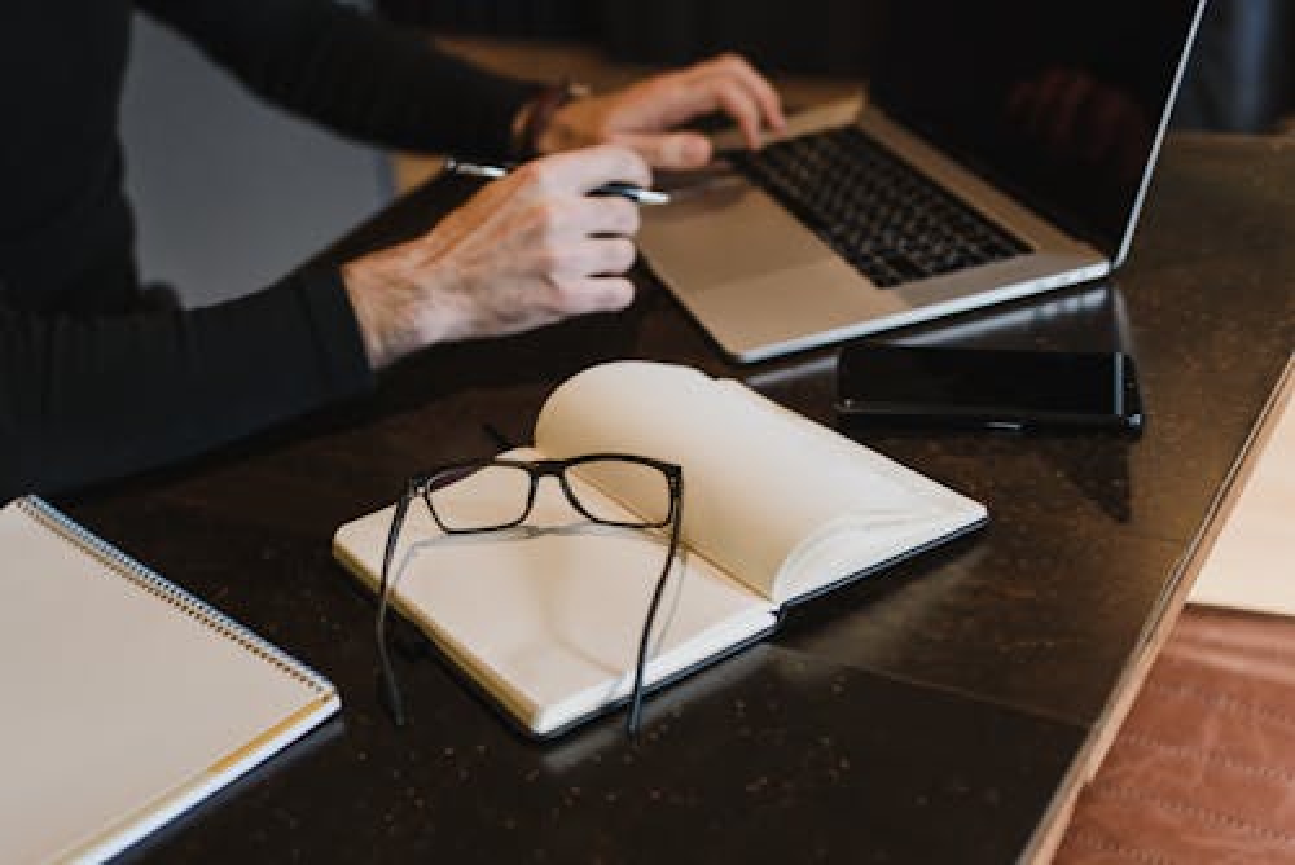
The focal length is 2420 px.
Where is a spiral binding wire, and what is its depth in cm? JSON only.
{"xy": [167, 591], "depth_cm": 108.5}
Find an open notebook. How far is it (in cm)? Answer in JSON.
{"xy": [604, 576], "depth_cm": 106.1}
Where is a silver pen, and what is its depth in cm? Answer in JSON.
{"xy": [602, 190], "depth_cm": 131.8}
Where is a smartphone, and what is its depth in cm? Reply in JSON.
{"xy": [988, 387], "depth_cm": 120.3}
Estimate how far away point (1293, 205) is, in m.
1.42
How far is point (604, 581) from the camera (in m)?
1.06
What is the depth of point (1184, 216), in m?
1.42
